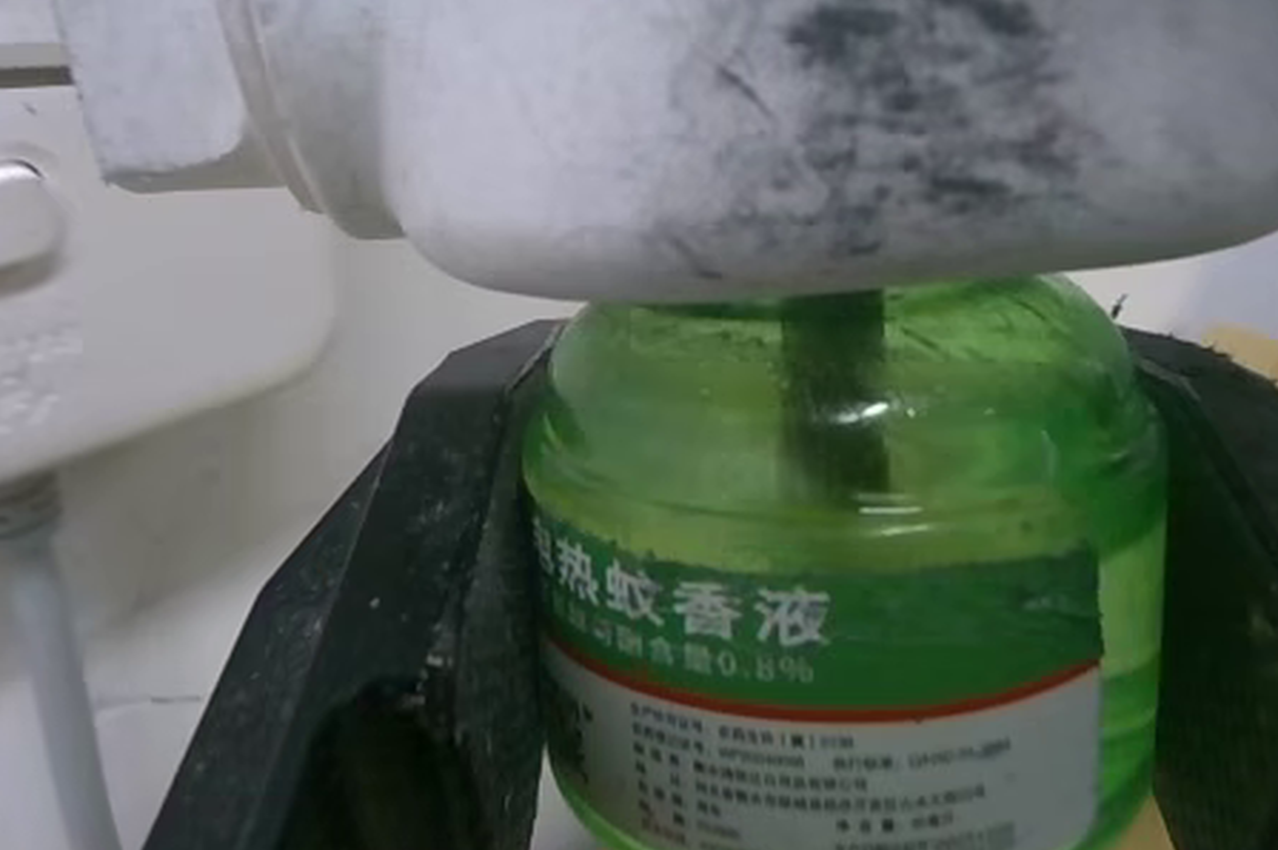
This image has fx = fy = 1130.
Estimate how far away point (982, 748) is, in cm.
6.1
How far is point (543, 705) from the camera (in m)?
0.07
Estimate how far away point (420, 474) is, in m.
0.07
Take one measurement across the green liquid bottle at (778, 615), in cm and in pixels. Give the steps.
True span ≈ 3.8 cm
Endpoints: (542, 631), (1162, 591)
Span in the image = √((1162 − 542)² + (631 − 591)²) = 621 px
